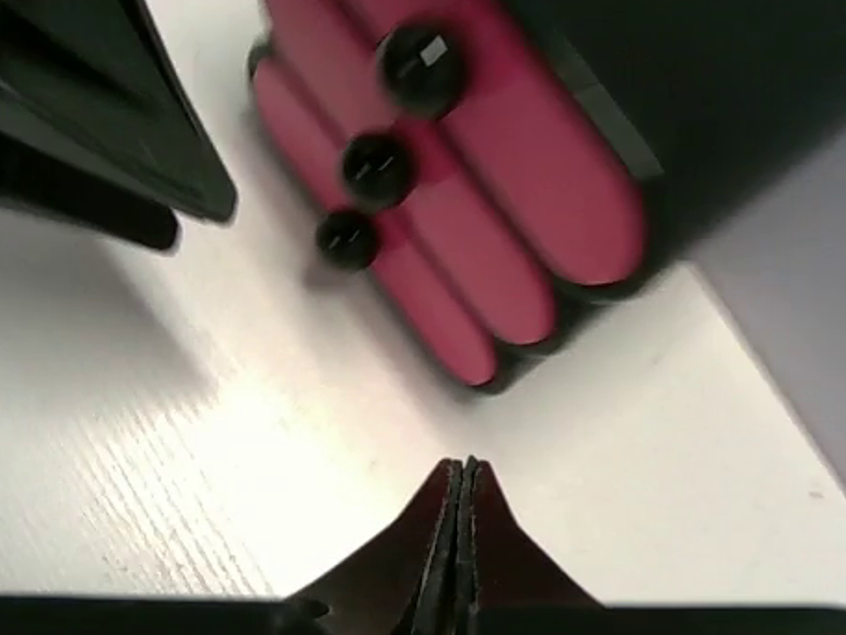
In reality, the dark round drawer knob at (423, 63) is 2.9 centimeters wide.
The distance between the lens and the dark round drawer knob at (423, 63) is 22.5 centimeters.
